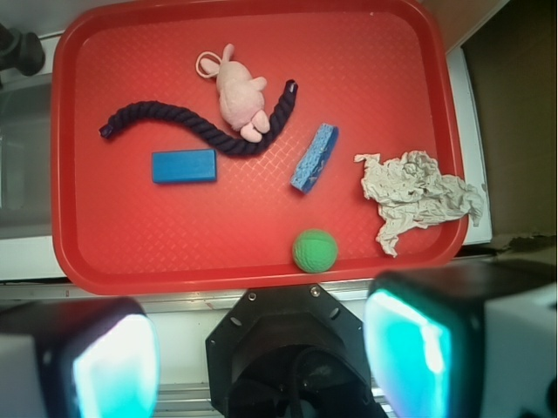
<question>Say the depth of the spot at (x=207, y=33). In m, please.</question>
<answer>0.292 metres</answer>
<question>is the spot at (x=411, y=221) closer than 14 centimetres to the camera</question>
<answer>no</answer>
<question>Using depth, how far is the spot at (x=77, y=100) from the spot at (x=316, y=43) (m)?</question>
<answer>0.256 metres</answer>
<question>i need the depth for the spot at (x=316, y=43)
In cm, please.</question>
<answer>29.3 centimetres</answer>
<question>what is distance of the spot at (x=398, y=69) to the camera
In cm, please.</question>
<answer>29.3 centimetres</answer>
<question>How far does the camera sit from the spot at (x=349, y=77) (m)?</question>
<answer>0.290 metres</answer>
